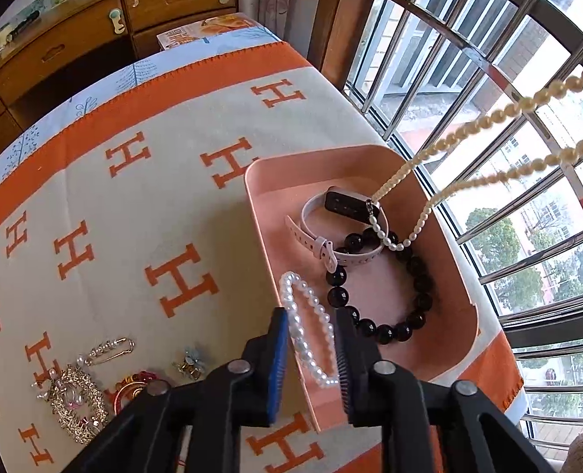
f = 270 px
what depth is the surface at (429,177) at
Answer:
approx. 65.1 cm
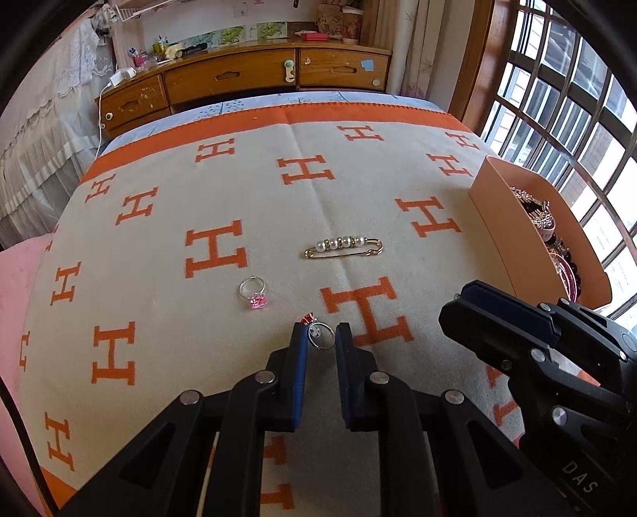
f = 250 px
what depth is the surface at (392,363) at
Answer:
approx. 12.4 cm
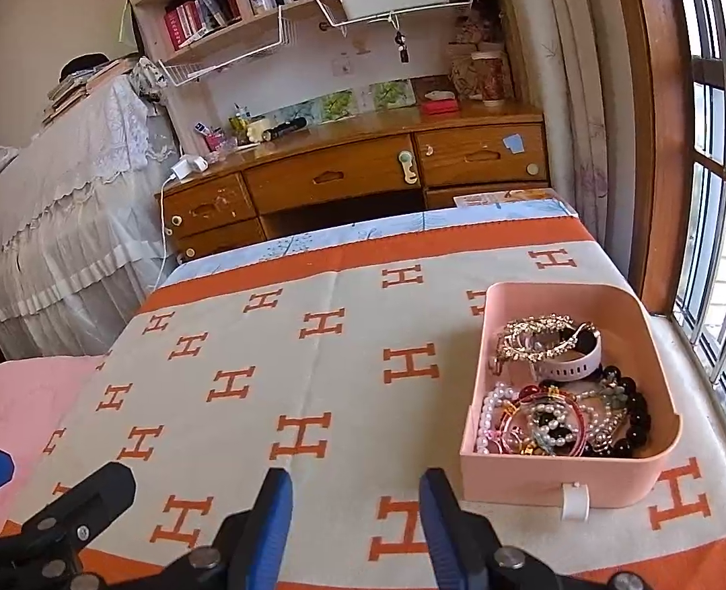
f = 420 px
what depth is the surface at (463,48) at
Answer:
approx. 120.3 cm
